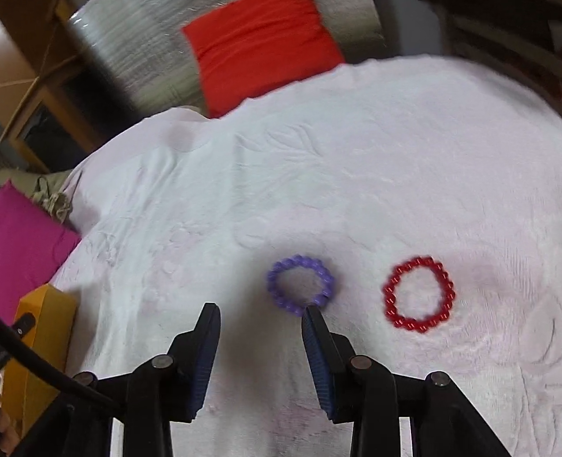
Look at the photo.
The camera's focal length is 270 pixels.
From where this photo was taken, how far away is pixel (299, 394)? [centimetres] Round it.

Maybe 17 cm.

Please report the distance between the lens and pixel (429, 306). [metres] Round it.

It's 0.17 m away.

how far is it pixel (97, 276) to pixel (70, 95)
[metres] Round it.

0.79 m

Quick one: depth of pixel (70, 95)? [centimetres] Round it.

68 cm from the camera.

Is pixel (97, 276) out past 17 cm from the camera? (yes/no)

Yes

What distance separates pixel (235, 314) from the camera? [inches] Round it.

Pixel (235, 314) sits about 9 in away.

